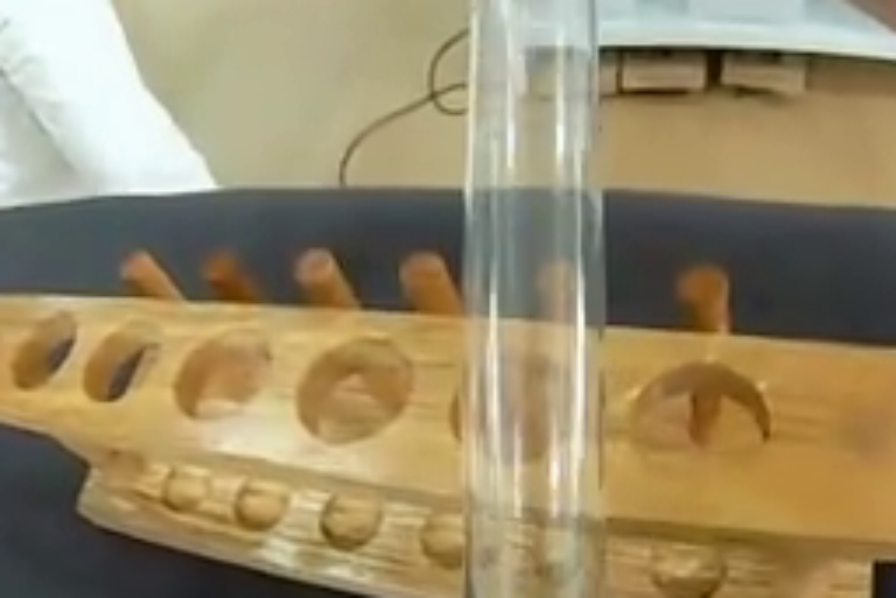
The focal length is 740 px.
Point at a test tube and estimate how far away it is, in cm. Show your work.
Pixel: (526, 267)
Opposite edges: (467, 508), (596, 508)
Size in the image = 596 - 467 = 129 px
Actual size ~ 1.8 cm
Depth = focal length * actual size / size in the image = 740 * 1.8 / 129 = 10.3 cm
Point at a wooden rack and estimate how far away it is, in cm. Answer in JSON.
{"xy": [813, 484], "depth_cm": 10.4}
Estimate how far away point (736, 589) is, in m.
0.166
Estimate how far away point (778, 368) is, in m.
0.116
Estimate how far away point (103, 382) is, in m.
0.142
